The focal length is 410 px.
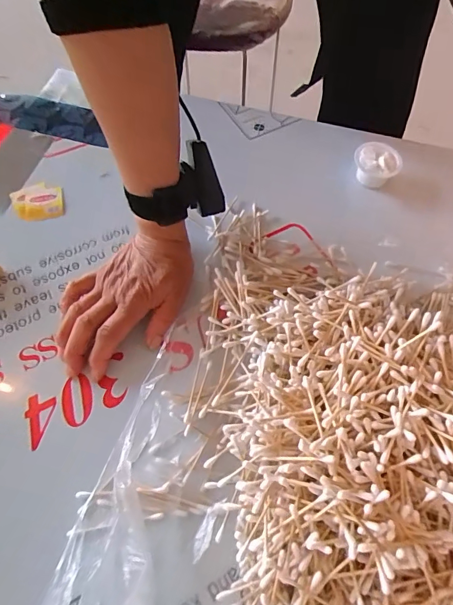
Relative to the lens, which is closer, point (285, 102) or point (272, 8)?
point (272, 8)

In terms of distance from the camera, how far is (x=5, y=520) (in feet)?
1.530

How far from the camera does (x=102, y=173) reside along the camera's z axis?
49.1 cm

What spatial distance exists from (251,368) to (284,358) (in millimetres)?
38

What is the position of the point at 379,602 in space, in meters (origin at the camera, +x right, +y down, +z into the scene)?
(0.103, 0.201, 0.267)

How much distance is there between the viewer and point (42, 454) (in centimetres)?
49.5

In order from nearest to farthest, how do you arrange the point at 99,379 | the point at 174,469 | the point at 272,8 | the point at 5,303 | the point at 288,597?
1. the point at 288,597
2. the point at 174,469
3. the point at 99,379
4. the point at 5,303
5. the point at 272,8

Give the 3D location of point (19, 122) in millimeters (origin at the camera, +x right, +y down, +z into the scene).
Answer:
(-253, -221, 515)

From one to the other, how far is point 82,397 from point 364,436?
23.8 cm

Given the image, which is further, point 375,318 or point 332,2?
point 332,2

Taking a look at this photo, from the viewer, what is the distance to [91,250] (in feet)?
1.435

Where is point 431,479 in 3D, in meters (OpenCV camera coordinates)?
(0.144, 0.124, 0.279)

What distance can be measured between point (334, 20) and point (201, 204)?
1.209 ft

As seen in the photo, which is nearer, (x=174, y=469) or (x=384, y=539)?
(x=384, y=539)

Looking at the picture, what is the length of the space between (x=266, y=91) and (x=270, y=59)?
6.2cm

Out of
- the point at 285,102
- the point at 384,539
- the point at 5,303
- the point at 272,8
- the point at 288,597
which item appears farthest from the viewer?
the point at 285,102

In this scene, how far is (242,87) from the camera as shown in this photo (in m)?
0.742

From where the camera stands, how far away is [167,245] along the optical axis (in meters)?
0.383

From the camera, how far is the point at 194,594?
29.6cm

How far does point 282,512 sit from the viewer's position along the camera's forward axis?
0.905 feet

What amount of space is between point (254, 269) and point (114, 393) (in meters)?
0.181

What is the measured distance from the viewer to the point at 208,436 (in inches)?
13.52

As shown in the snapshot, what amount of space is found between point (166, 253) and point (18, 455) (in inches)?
11.60
